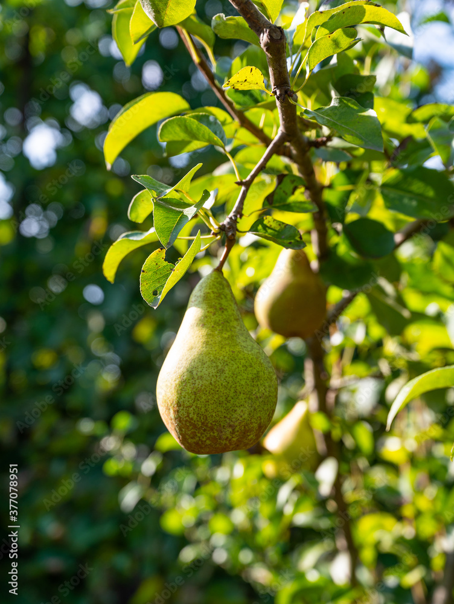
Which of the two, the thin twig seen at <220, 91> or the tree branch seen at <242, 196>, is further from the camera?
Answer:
thin twig
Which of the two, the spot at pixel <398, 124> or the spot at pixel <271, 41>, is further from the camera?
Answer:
spot at pixel <398, 124>
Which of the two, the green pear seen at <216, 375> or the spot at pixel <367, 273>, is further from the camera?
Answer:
spot at pixel <367, 273>
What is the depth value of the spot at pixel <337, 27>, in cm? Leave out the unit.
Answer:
45.2
